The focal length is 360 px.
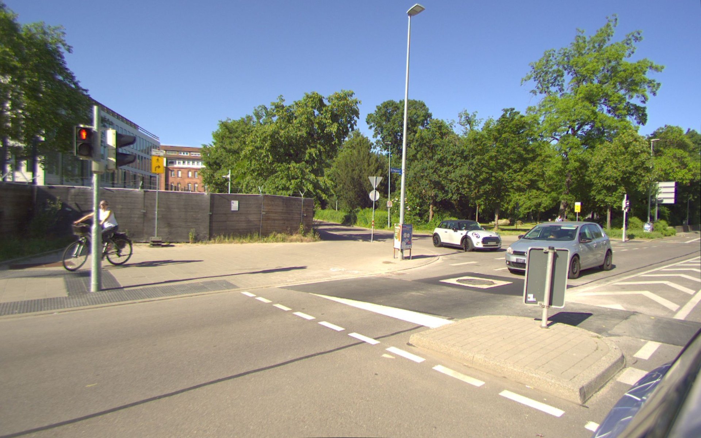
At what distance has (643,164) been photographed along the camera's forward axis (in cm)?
3052

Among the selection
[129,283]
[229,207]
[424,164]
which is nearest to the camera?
[129,283]

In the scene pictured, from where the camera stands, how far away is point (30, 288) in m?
6.96

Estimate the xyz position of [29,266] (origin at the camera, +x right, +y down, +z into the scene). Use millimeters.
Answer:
(-7821, 1232, 8963)

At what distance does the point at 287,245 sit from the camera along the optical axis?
15654 millimetres

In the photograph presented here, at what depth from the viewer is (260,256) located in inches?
480

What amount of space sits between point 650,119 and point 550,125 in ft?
38.8

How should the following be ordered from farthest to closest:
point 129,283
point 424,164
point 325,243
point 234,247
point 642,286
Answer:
point 424,164
point 325,243
point 234,247
point 642,286
point 129,283

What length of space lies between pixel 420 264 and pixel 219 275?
6424 mm

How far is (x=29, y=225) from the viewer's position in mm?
12537

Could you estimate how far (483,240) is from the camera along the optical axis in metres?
16.2

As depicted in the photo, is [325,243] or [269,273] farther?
[325,243]

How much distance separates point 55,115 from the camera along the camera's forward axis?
105 ft

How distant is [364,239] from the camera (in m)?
22.1

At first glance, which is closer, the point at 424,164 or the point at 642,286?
the point at 642,286

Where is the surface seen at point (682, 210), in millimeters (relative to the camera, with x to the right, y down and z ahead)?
(48182, -608, 51928)

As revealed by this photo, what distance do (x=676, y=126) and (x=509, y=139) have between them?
79.2ft

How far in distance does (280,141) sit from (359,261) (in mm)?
9923

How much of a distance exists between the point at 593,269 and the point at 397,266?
5.80 m

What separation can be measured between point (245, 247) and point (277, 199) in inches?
139

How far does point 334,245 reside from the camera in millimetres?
16746

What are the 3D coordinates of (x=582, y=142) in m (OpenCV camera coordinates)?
(23.53, -6.92, 36.10)

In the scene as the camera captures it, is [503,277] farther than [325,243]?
No
